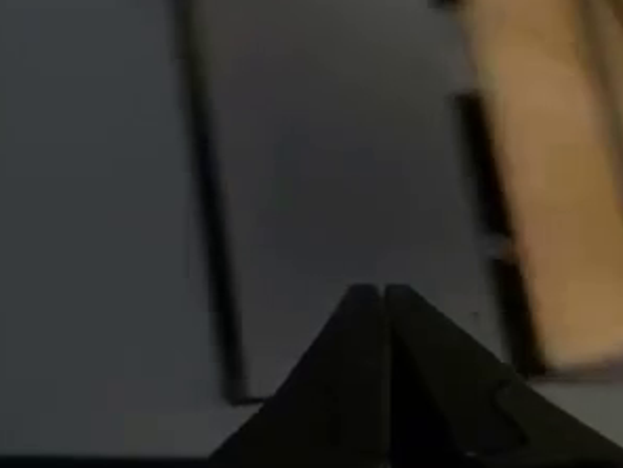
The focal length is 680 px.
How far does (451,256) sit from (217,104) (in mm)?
165

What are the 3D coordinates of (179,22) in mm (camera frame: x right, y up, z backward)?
(-60, 96, -305)

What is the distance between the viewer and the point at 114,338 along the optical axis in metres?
0.26

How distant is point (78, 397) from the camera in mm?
244

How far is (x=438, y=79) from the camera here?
1.385 ft

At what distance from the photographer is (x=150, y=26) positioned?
0.968 feet

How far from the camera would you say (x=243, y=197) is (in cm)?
30.8

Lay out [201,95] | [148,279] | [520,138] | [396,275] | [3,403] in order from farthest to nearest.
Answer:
[396,275], [201,95], [148,279], [3,403], [520,138]

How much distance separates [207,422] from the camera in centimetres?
27.5

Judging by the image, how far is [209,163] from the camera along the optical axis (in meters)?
0.30

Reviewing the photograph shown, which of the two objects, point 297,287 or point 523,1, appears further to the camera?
point 297,287

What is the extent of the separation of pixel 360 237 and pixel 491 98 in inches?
6.52

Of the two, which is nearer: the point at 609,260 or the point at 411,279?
the point at 609,260

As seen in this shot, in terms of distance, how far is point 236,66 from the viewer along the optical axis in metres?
0.32

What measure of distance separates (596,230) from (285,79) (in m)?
0.18

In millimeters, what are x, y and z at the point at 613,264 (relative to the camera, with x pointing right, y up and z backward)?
(94, -9, -213)

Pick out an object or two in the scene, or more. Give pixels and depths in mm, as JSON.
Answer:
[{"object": "shelf", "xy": [541, 167], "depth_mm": 198}]

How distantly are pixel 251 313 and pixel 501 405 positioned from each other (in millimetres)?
236
